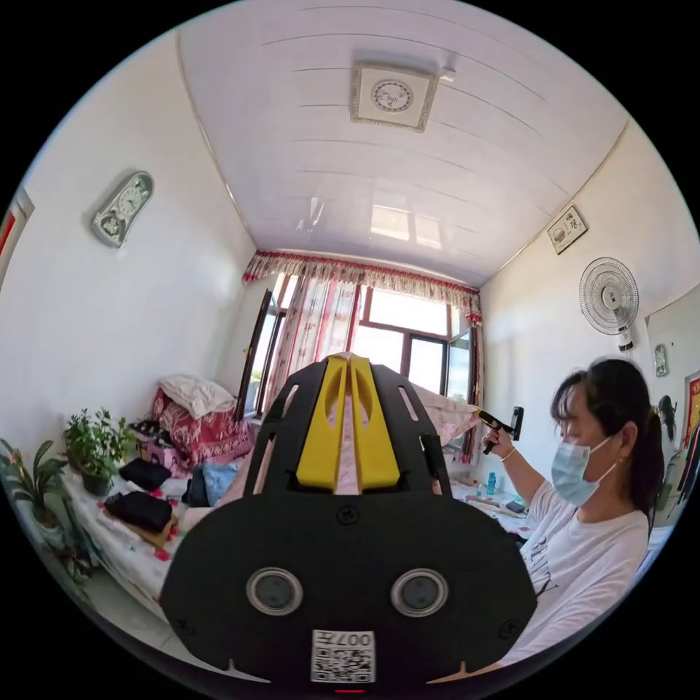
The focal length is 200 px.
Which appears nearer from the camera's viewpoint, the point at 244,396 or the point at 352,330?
the point at 244,396

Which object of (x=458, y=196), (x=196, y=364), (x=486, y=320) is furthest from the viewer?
(x=486, y=320)

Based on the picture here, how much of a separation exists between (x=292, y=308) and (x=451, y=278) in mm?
2306

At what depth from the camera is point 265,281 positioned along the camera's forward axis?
8.665ft

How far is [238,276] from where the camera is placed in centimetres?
240.2

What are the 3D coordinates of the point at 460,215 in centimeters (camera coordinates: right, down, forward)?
(110.5, -146.0, 165.0)

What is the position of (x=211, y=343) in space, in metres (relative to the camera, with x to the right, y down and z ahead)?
(-1.687, -0.159, 2.105)

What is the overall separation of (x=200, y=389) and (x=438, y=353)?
2978 mm

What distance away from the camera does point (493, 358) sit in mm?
2215

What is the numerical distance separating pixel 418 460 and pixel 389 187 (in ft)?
7.397

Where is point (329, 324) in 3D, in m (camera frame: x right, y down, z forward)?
(-0.299, -0.422, 2.589)

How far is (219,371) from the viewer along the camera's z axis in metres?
2.308

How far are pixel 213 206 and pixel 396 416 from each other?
2.684 meters

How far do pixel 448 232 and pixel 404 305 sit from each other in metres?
1.227

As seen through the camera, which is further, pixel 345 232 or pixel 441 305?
pixel 441 305

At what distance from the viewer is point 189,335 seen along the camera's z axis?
5.627 feet

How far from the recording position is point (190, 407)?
1.338m

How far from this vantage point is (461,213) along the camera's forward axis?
162.1cm

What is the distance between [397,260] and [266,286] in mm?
1851

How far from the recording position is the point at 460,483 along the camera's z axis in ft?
6.817

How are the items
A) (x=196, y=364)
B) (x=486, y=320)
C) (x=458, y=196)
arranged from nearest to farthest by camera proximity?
(x=458, y=196) < (x=196, y=364) < (x=486, y=320)

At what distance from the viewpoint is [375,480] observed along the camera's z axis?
0.061m

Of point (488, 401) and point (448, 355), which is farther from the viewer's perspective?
point (448, 355)
